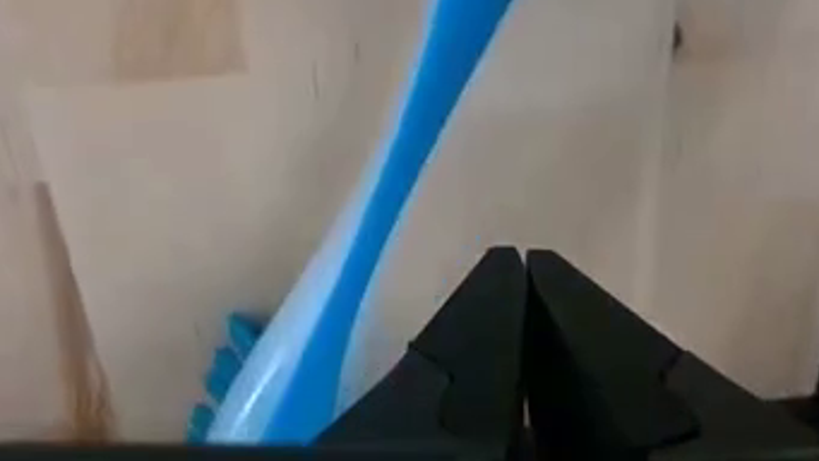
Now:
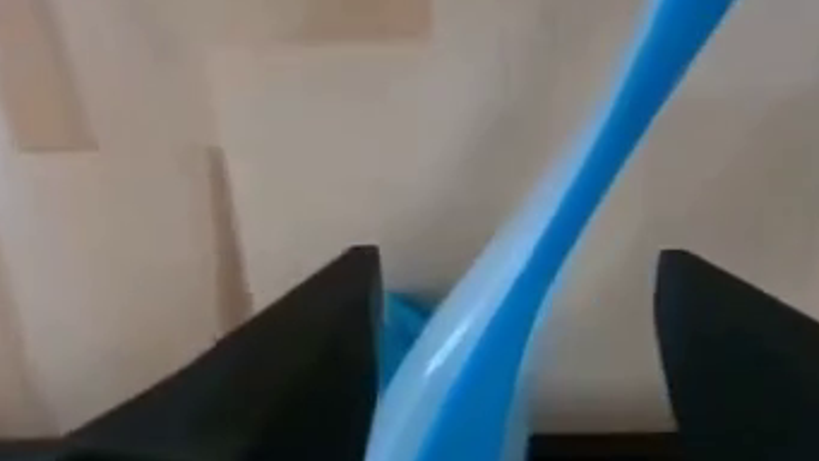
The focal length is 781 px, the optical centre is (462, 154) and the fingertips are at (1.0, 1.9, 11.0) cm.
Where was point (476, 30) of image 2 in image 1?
[287, 58]
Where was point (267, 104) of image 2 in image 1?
[88, 137]
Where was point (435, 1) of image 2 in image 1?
[245, 32]
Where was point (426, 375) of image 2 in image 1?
[254, 396]
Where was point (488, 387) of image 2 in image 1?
[312, 398]
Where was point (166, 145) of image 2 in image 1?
out of view
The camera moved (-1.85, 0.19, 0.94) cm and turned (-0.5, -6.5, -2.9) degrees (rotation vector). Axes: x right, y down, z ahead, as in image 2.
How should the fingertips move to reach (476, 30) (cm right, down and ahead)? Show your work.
Match in image 1: (287, 58)
Lens distortion: small
Corrected for the turn = (287, 58) rotated by (0.5, 6.5, 2.9) degrees = (383, 47)
Parallax in x = 383 − 476 = -93 px
Pixels from centre = 383 − 462 = -79 px
Depth = (focal length × move right − pixels from centre × move ahead) / parallax = (781 × (-1.85) − (-79) × 0.94) / (-93) = (-1444.85 − (-74.26)) / (-93) = -1370.59 / (-93) = 14.7 cm
Right of the camera = (x − centre x) × depth / focal length = (476 − 462) × 14.7 / 781 = 0.3 cm
Down from the camera = (y − centre y) × depth / focal length = (30 − 154) × 14.7 / 781 = -2.3 cm
From the fingertips = (right, down, depth) − fingertips = (0.3, -2.3, 14.7) − (1.0, 1.9, 11.0) = (-0.7, -4.2, 3.7) cm
Between the fingers? no
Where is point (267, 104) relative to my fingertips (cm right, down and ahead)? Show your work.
Match in image 1: (88, 137)
Lens distortion: small
Corrected for the turn = (88, 137) rotated by (0.5, 6.5, 2.9) degrees = (193, 115)
Parallax in x = 193 − 267 = -74 px
Pixels from centre = 193 − 462 = -269 px
Depth = (focal length × move right − pixels from centre × move ahead) / parallax = (781 × (-1.85) − (-269) × 0.94) / (-74) = (-1444.85 − (-252.86)) / (-74) = -1191.99 / (-74) = 16.1 cm
Right of the camera = (x − centre x) × depth / focal length = (267 − 462) × 16.1 / 781 = -4.0 cm
Down from the camera = (y − centre y) × depth / focal length = (104 − 154) × 16.1 / 781 = -1.0 cm
From the fingertips = (right, down, depth) − fingertips = (-4.0, -1.0, 16.1) − (1.0, 1.9, 11.0) = (-5.0, -2.9, 5.1) cm
Between the fingers? no
